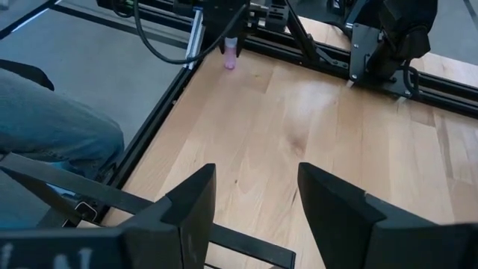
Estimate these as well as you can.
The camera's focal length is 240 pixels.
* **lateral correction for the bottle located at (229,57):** left
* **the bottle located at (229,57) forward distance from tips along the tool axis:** 39.8 centimetres
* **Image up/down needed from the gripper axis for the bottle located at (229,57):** up
